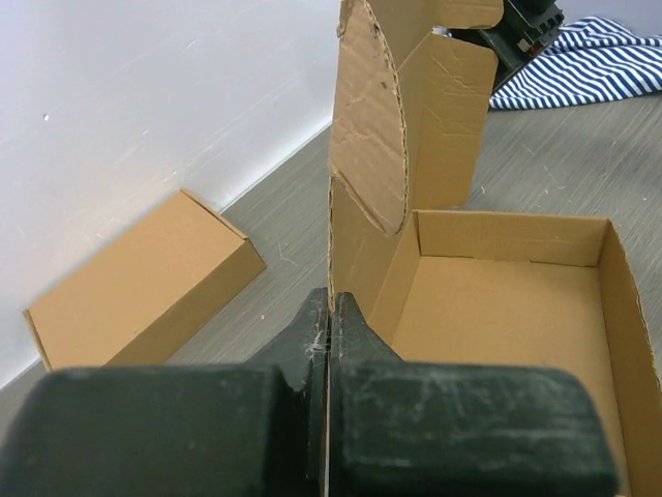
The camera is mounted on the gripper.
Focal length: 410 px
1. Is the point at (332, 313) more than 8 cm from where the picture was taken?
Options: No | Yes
Yes
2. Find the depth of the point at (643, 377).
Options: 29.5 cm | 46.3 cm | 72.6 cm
29.5 cm
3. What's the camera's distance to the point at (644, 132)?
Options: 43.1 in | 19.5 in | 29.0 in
19.5 in
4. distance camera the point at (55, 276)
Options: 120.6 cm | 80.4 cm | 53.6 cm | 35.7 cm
53.6 cm
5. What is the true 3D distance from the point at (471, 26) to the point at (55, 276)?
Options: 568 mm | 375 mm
568 mm
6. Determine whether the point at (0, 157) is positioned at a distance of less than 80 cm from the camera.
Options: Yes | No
Yes
